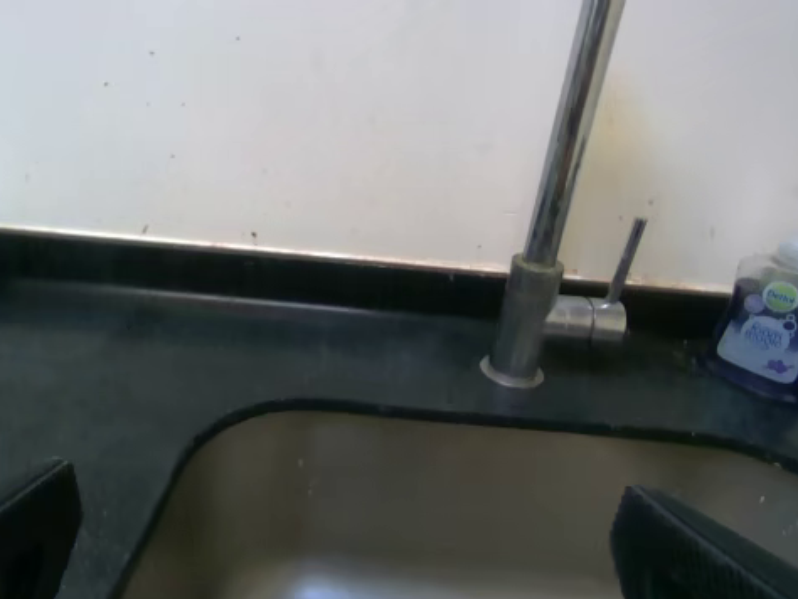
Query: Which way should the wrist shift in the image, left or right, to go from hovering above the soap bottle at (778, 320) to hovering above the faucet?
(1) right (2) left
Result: (2) left
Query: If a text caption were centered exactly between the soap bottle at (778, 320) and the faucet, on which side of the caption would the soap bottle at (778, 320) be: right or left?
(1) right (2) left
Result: (1) right
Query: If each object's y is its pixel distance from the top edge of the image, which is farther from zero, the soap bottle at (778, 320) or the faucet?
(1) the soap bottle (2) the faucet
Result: (1) the soap bottle
